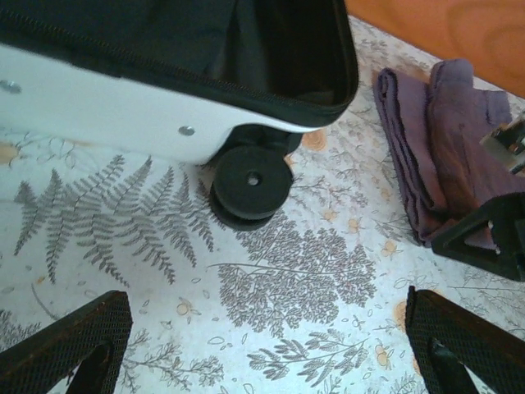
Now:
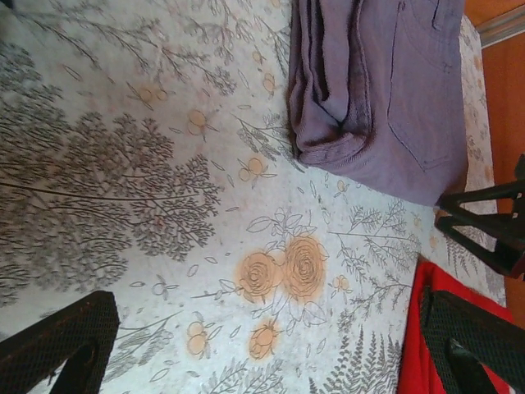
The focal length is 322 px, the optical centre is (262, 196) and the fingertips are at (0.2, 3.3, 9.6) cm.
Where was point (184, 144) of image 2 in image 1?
[350, 239]
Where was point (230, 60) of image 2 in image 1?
[361, 186]
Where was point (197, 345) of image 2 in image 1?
[382, 360]
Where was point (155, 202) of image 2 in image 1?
[343, 273]
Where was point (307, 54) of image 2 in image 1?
[410, 179]
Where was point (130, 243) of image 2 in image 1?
[337, 297]
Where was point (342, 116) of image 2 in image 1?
[445, 210]
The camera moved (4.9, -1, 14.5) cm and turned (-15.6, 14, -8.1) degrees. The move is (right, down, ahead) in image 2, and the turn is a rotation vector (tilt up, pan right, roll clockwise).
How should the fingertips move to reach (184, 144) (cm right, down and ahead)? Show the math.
In image 1: (350, 239)
Lens distortion: small
With the camera's turn undone = (350, 239) rotated by (15.6, -14, 8.1) degrees = (268, 157)
Shift in x = 268 − 184 = 84 px
Pixels from centre = 268 − 262 = 6 px
Depth = (focal length × move right − pixels from centre × move ahead) / shift = (322 × 4.9 − 6 × 14.5) / 84 = (1577.8 − 87) / 84 = 1490.8 / 84 = 17.7 cm
Right of the camera = (x − centre x) × depth / focal length = (184 − 262) × 17.7 / 322 = -4.3 cm
Down from the camera = (y − centre y) × depth / focal length = (144 − 196) × 17.7 / 322 = -2.9 cm
From the fingertips = (right, down, depth) − fingertips = (-4.3, -2.9, 17.7) − (0.2, 3.3, 9.6) = (-4.5, -6.2, 8.1) cm
Between the fingers? no
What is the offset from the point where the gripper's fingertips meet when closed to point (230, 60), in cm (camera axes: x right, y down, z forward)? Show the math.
In image 1: (361, 186)
Lens distortion: small
With the camera's turn undone = (361, 186) rotated by (15.6, -14, 8.1) degrees = (288, 106)
Shift in x = 288 − 230 = 58 px
Pixels from centre = 288 − 262 = 26 px
Depth = (focal length × move right − pixels from centre × move ahead) / shift = (322 × 4.9 − 26 × 14.5) / 58 = (1577.8 − 377) / 58 = 1200.8 / 58 = 20.7 cm
Right of the camera = (x − centre x) × depth / focal length = (230 − 262) × 20.7 / 322 = -2.1 cm
Down from the camera = (y − centre y) × depth / focal length = (60 − 196) × 20.7 / 322 = -8.7 cm
From the fingertips = (right, down, depth) − fingertips = (-2.1, -8.7, 20.7) − (0.2, 3.3, 9.6) = (-2.3, -12.0, 11.1) cm
Between the fingers? no
